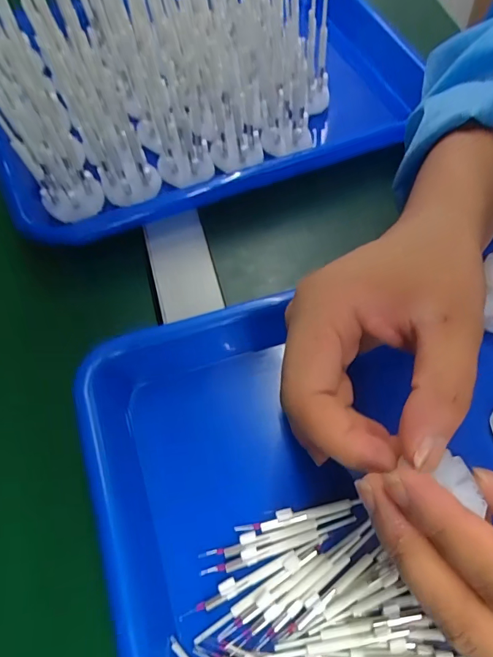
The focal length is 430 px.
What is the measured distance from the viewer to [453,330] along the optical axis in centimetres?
15.6

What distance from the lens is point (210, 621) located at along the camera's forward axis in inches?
7.46

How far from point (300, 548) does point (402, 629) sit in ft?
0.20

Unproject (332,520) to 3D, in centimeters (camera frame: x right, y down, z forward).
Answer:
(4.5, 10.1, 20.7)

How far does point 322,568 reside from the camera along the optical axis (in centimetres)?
19.3

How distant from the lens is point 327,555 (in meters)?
0.20

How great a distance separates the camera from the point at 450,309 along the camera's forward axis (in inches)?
6.30

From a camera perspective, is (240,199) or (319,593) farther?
(240,199)

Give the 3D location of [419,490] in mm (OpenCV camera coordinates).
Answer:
(56, 53, 127)

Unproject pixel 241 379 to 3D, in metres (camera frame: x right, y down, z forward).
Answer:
(0.000, 0.034, 0.264)

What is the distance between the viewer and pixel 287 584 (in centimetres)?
19.1

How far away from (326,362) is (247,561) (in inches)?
4.34

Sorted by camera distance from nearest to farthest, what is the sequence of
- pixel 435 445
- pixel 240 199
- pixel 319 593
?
pixel 435 445
pixel 319 593
pixel 240 199

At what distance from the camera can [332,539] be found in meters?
0.20

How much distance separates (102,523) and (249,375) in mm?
111

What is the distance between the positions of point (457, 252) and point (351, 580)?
6.26 inches

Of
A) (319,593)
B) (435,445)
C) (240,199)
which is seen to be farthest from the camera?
(240,199)

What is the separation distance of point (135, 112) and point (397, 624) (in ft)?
1.30

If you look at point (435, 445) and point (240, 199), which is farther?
point (240, 199)

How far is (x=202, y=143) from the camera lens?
1.106 ft

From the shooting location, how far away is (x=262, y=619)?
18.3 centimetres

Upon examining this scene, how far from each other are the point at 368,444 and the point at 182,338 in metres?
0.13
